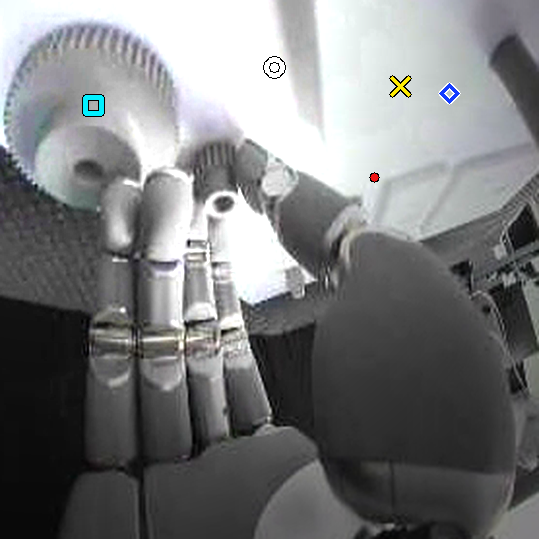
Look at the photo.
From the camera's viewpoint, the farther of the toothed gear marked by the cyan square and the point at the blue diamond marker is the point at the blue diamond marker.
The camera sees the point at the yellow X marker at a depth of 87 millimeters.
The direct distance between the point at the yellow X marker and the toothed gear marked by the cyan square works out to 106 millimeters.
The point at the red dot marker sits 160 millimeters from the camera.
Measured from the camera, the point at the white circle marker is 82 millimeters away.
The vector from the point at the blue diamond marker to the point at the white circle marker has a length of 81 millimeters.
